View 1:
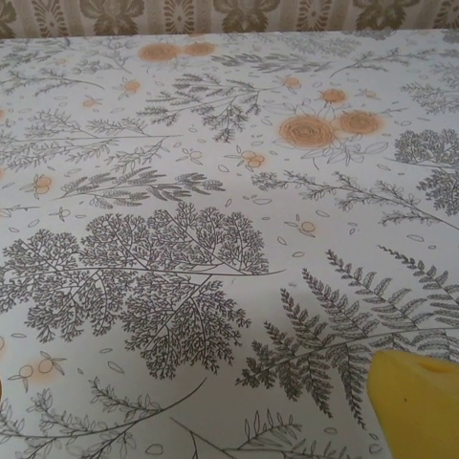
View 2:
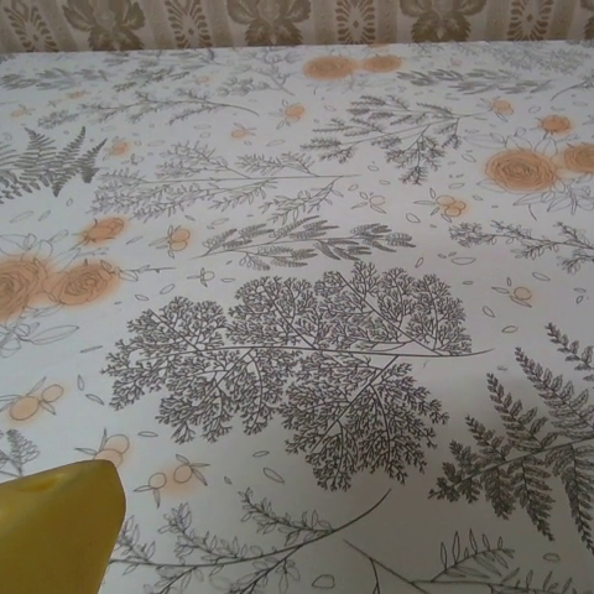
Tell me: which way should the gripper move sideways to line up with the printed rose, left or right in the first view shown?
right
